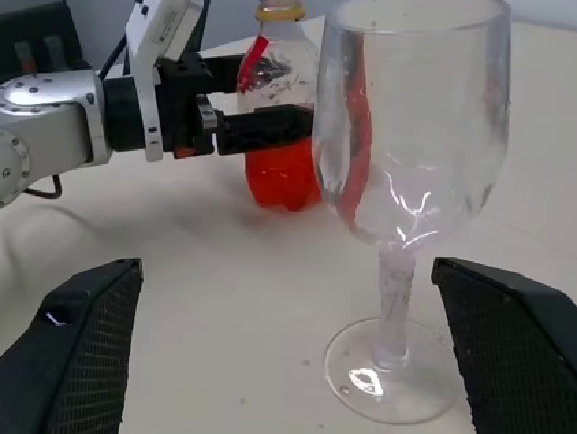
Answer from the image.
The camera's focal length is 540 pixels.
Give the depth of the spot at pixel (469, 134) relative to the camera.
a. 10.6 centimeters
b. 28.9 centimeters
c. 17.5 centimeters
c

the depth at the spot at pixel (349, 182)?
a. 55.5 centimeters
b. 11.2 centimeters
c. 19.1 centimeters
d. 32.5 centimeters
c

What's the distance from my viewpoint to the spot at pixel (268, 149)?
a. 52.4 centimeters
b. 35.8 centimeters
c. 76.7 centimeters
b

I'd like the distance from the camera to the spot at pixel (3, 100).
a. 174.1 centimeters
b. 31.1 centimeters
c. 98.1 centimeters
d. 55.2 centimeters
b

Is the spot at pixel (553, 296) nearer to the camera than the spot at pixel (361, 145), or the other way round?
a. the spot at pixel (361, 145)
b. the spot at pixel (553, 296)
b

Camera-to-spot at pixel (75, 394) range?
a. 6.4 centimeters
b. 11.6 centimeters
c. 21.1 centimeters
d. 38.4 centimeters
a

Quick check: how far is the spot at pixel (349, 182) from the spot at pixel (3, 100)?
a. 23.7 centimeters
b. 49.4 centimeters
a

